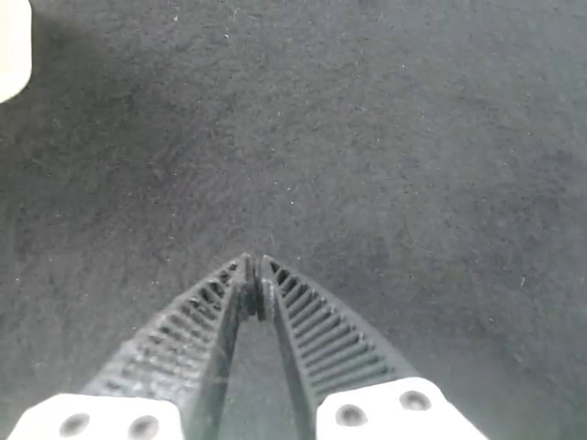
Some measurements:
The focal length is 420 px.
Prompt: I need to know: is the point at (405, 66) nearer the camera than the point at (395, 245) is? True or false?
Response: False.

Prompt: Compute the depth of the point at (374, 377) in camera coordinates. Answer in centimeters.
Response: It's about 8.6 centimetres away.

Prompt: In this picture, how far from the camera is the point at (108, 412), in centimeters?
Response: The point at (108, 412) sits about 7.3 centimetres away.

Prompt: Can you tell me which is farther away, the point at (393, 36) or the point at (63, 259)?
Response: The farther one is the point at (393, 36).

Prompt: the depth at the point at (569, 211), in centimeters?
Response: The camera is 17.8 centimetres from the point at (569, 211).

